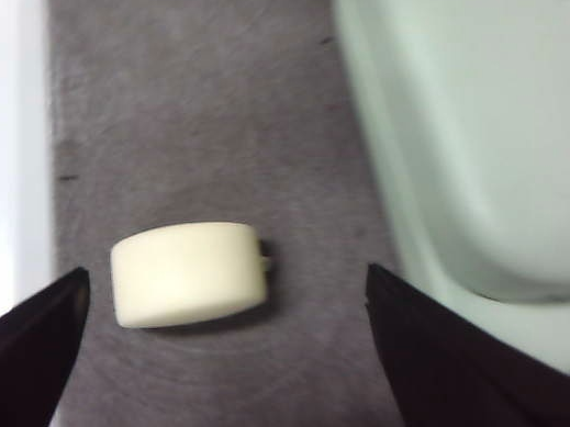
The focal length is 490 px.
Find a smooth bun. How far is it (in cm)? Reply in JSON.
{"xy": [188, 274], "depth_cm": 19.0}
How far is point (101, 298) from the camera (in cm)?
22.2
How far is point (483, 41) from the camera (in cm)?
17.0
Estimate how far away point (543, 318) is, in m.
0.167
